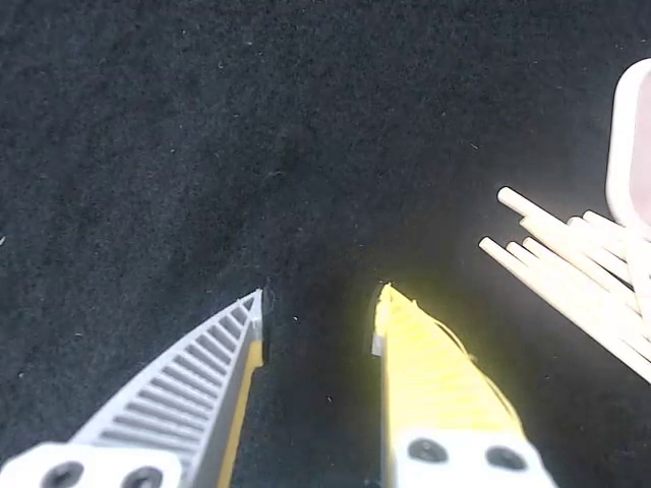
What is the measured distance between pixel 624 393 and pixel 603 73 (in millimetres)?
119

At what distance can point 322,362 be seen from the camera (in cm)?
15.6

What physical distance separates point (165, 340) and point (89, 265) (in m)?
0.035

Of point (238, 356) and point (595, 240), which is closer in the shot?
point (238, 356)

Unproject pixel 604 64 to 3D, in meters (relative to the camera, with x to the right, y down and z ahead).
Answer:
(0.111, -0.066, 0.177)

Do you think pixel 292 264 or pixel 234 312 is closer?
pixel 234 312

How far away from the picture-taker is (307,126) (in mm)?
164

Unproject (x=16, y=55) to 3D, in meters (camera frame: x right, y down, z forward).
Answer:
(-0.100, -0.062, 0.156)

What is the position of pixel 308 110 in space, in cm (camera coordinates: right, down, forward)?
(-0.2, -4.5, 16.4)

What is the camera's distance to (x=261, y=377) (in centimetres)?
15.3

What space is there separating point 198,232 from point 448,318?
0.091 meters

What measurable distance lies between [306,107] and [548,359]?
0.404 feet

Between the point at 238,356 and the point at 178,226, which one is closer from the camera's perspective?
the point at 238,356

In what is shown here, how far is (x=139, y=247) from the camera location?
15.3cm

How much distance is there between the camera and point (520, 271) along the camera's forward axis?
0.543 feet

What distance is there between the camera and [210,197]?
158mm

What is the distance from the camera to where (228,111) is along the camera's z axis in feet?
0.530

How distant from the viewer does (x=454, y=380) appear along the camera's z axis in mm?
99

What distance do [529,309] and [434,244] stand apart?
4.1cm

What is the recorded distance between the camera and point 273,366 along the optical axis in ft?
0.504

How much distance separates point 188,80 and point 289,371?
0.346ft
